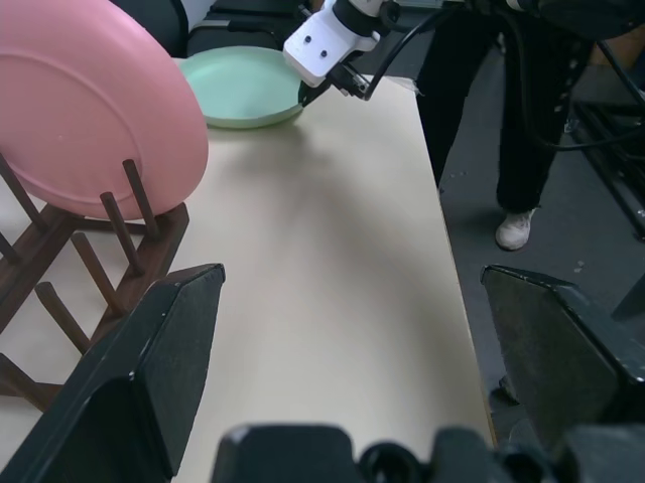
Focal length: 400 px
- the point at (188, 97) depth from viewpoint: 24 cm
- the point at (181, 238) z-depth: 34 cm
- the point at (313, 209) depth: 37 cm
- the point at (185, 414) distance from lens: 8 cm
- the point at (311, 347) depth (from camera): 28 cm
